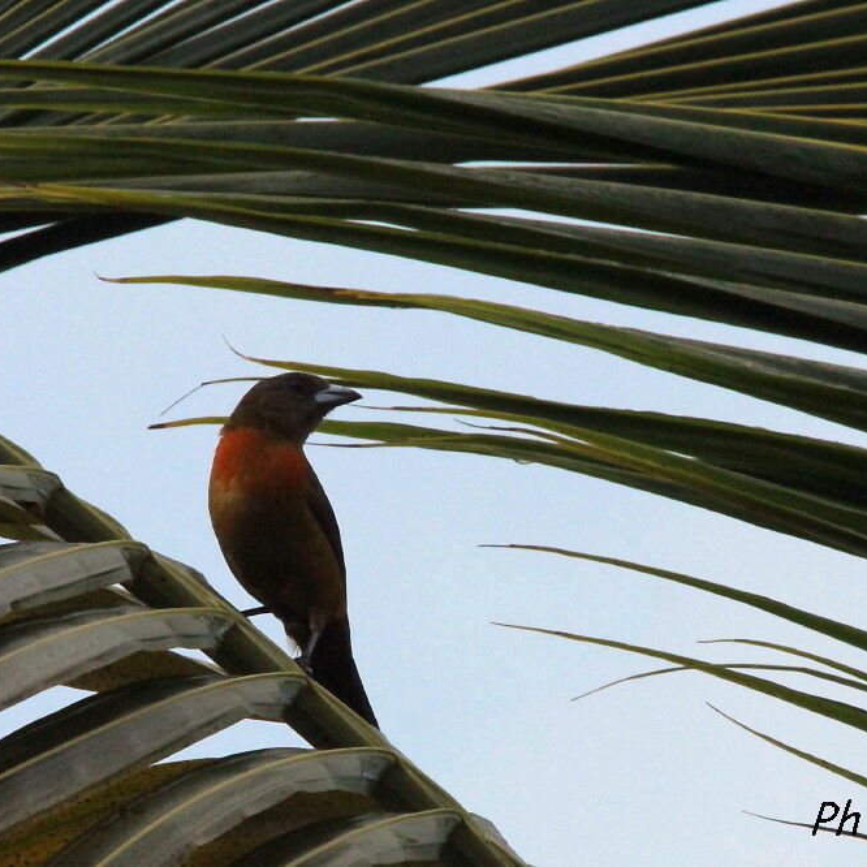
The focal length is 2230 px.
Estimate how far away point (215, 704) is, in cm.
52.3
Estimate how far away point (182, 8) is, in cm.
64.1
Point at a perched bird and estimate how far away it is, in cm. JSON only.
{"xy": [287, 525], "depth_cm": 101.3}
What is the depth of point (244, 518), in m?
1.006
